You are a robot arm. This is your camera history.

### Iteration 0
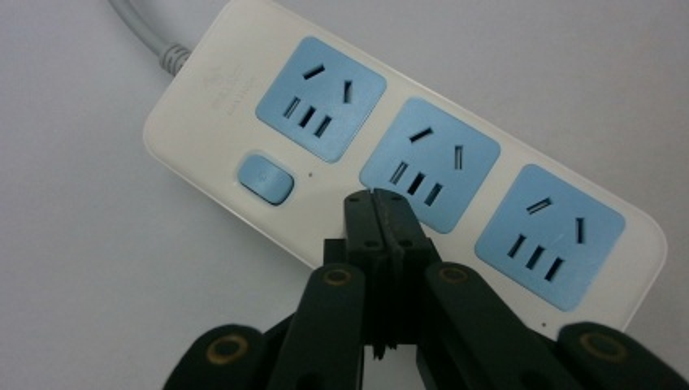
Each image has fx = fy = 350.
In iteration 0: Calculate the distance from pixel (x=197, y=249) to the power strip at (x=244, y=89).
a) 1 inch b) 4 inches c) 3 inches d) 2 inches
c
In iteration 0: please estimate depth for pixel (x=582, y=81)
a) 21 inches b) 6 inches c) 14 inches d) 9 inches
b

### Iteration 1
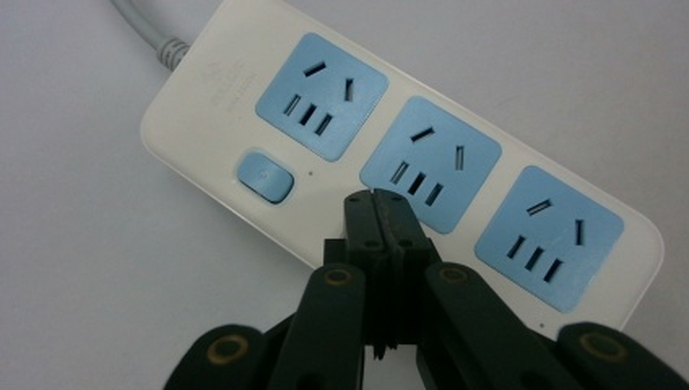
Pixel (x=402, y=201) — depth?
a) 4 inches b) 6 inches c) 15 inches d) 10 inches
a
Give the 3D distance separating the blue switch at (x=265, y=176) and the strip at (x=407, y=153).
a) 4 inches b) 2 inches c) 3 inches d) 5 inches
b
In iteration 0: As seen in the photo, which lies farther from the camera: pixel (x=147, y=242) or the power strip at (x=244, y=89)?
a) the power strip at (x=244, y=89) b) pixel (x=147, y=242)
b
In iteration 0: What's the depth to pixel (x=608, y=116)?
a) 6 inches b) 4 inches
a

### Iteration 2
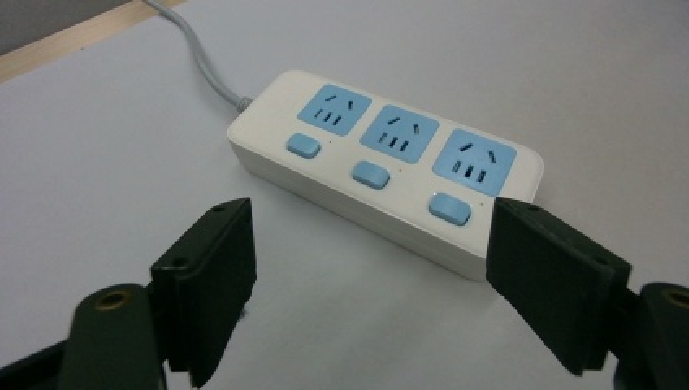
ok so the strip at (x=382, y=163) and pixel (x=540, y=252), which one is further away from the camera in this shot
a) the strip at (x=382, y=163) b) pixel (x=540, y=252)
a
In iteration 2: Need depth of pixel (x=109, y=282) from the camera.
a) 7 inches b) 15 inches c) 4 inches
a
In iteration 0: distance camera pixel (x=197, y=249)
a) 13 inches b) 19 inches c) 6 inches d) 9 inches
c
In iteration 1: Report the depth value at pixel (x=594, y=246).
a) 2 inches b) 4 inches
b
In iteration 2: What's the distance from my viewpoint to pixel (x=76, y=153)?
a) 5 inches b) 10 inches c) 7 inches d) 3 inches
b
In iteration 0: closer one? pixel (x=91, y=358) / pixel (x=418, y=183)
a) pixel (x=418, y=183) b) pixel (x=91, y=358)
a
